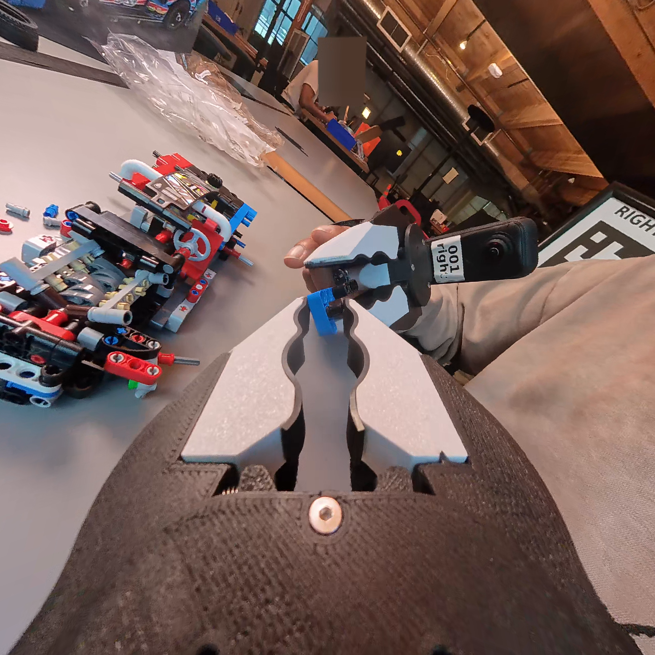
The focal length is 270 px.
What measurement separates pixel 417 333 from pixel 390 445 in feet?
1.16

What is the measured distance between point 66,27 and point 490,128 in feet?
13.91

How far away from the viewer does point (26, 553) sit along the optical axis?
0.315 feet

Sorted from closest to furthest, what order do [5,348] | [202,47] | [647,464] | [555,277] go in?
[5,348] → [647,464] → [555,277] → [202,47]

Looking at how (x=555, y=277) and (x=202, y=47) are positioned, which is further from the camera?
(x=202, y=47)

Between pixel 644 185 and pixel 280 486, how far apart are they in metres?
5.36

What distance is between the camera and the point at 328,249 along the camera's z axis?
6.24 inches

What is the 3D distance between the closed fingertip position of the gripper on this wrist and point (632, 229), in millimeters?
772

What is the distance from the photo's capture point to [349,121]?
157.76 inches

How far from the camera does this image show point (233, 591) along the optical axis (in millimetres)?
41

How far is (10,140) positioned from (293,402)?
31.2cm

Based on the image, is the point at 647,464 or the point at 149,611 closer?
the point at 149,611

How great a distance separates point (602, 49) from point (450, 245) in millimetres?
4454

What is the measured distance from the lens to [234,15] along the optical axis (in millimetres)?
4109

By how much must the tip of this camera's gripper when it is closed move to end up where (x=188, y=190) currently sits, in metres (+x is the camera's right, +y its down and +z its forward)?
(-0.094, -0.078, 0.034)

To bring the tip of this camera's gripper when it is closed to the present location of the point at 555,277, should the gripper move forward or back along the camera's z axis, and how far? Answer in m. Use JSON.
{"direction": "forward", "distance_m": 0.196}

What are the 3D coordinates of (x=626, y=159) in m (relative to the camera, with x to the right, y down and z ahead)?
(3.579, -2.009, 3.285)

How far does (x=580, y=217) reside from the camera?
62.8 centimetres

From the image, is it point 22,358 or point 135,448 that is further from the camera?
point 22,358

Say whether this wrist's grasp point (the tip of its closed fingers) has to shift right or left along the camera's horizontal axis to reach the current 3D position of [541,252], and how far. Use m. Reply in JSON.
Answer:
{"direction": "right", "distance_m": 0.524}

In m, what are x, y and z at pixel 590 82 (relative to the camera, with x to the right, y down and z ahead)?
(2.826, -2.642, 2.958)

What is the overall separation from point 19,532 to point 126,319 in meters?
0.09

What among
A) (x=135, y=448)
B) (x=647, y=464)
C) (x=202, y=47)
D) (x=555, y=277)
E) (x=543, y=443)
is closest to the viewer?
(x=135, y=448)

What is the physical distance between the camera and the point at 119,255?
16.3 cm

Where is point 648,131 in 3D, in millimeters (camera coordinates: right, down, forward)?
(3459, -2114, 2959)

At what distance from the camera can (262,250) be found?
0.35 m

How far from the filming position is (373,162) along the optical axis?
13.372ft
